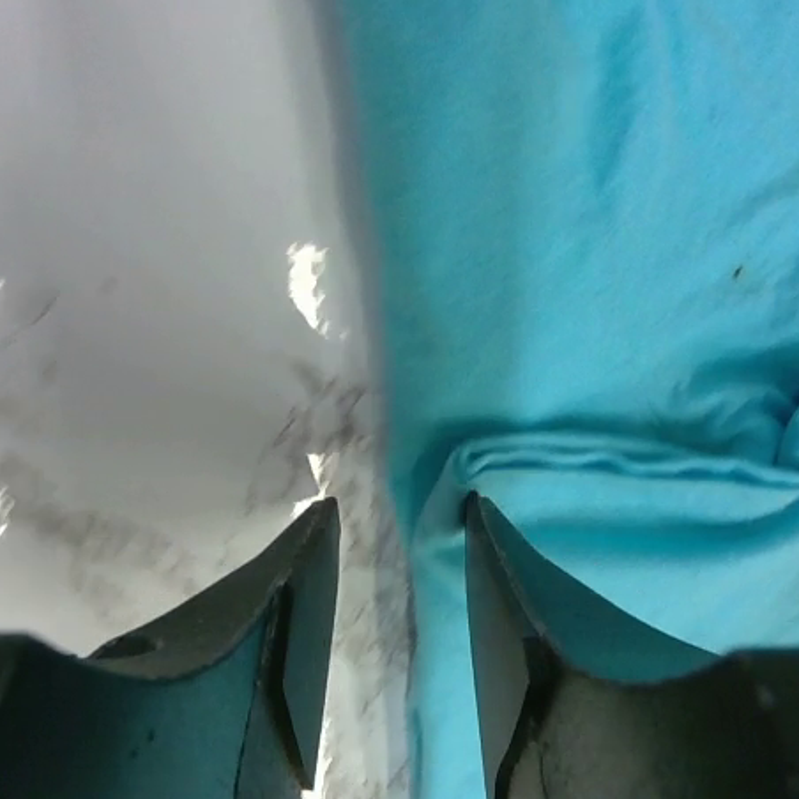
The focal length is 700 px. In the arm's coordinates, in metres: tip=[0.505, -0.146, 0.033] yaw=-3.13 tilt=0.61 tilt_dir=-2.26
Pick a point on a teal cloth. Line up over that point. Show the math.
Teal cloth: pixel (669, 221)
Spot straight below the gripper: (372, 483)
Offset right in the picture ≈ 0.066 m
Offset up in the picture ≈ 0.057 m
Picture right, in the arm's axes = (cos(yaw), sin(yaw)) = (cos(-3.13), sin(-3.13)) = (-1.000, -0.012)
Picture up, in the arm's axes = (-sin(yaw), cos(yaw)) = (0.012, -1.000)
Move = offset right × picture right + offset up × picture up = 0.066 × (-1.000, -0.012) + 0.057 × (0.012, -1.000) = (-0.065, -0.058) m
Target = tip + move = (0.505, -0.146) + (-0.065, -0.058) = (0.440, -0.204) m
Length of the move = √((-0.065)² + (-0.058)²) = 0.087 m
Lined up before the move (within 0.02 m)? 0.087 ≥ 0.02, so no
